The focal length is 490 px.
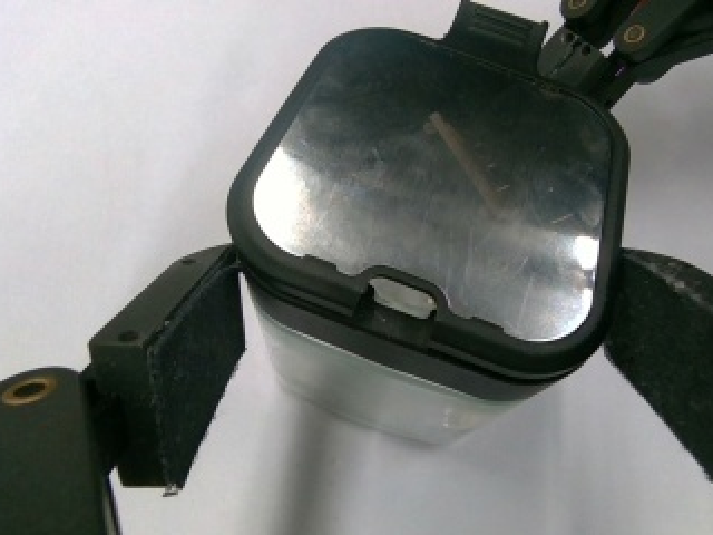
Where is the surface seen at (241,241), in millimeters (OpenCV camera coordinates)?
(-19, -4, 83)

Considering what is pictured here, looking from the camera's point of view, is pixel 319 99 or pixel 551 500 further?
pixel 551 500

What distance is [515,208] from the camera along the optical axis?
86mm

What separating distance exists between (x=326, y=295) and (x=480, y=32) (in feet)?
0.21

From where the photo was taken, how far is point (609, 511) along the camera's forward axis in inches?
5.95

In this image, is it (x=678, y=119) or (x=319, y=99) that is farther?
(x=678, y=119)

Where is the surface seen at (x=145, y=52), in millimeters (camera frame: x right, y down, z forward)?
(-99, -101, 230)

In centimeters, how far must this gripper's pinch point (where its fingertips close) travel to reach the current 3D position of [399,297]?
2.1

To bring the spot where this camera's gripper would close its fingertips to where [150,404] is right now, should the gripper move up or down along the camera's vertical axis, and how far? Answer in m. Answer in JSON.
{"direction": "down", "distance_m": 0.017}

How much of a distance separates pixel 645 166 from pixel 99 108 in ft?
0.81

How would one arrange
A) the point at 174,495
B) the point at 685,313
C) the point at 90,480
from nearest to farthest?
the point at 90,480
the point at 685,313
the point at 174,495

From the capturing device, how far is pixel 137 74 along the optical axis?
223 mm

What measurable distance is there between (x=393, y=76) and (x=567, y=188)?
41mm

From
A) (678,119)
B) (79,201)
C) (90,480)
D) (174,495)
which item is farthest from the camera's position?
(678,119)

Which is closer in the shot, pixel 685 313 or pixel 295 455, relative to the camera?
pixel 685 313

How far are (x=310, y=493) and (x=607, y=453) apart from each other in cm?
10.0

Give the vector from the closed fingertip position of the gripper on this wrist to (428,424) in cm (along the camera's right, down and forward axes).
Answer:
(0.4, 3.8, 1.2)

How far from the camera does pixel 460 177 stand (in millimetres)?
88

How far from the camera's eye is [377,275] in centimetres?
9.2

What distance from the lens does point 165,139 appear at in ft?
0.68

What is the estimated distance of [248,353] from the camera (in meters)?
0.17

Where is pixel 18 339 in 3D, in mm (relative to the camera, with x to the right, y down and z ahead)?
(-113, 24, 166)

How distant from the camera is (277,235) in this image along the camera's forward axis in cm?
8.2

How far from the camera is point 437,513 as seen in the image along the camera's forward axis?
148mm

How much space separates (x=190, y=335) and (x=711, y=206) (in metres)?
0.23

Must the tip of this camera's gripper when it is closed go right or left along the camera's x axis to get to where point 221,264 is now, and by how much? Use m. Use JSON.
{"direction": "left", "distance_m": 0.039}

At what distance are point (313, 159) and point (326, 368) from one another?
0.145 feet
